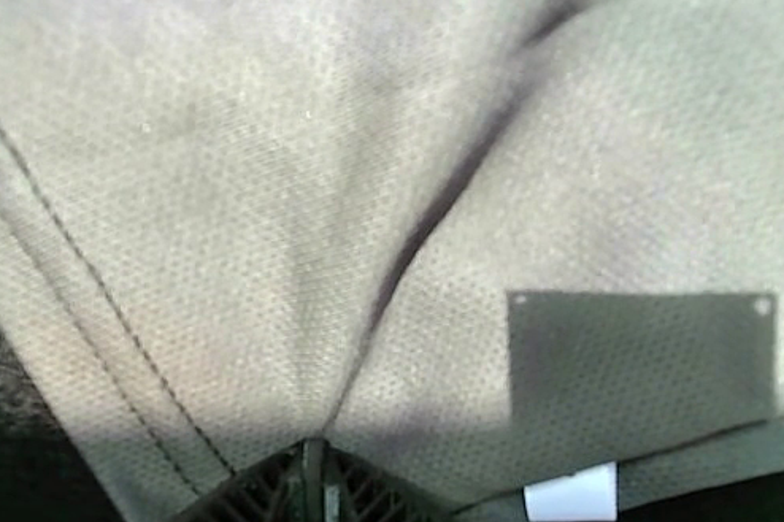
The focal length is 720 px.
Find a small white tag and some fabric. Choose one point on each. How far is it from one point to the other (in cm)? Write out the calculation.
Small white tag: pixel (583, 495), depth ≈ 12.9 cm
Fabric: pixel (248, 210), depth ≈ 12.4 cm
Difference in the image plane ≈ 7.7 cm
Depth difference = 12.9 − 12.4 = 0.5 cm
Straight-line distance = √(difference in the image plane² + depth difference²) = √(7.7² + 0.5²) = 7.7 cm
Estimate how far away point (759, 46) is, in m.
0.118
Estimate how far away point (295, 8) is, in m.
0.121
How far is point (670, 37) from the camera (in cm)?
11.8
